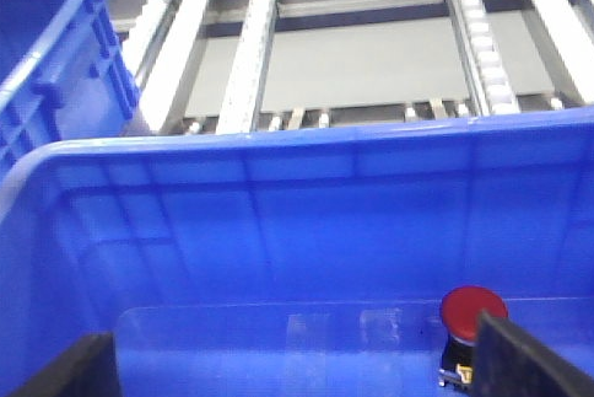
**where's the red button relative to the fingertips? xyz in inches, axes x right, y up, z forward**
(4.2, -1.1, 9.9)

